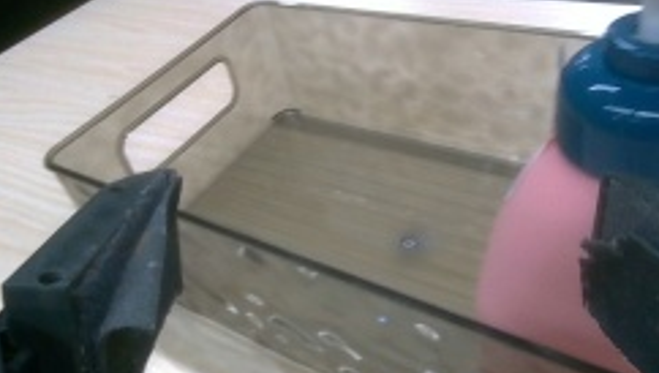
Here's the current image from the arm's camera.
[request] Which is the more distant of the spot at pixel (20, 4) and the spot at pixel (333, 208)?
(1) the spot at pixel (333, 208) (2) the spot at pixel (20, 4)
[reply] (2) the spot at pixel (20, 4)
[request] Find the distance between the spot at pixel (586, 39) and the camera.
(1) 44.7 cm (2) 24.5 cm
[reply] (2) 24.5 cm
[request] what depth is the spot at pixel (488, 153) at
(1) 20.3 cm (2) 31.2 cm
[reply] (2) 31.2 cm
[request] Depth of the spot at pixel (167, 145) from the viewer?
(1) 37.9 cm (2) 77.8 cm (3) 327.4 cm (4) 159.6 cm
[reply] (1) 37.9 cm
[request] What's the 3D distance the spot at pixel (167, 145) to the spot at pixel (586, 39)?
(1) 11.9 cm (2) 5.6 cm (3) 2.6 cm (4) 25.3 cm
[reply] (4) 25.3 cm
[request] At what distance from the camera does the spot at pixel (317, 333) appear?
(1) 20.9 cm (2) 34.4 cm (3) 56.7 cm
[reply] (1) 20.9 cm
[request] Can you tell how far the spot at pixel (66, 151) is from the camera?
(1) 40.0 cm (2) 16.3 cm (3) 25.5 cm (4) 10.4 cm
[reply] (3) 25.5 cm
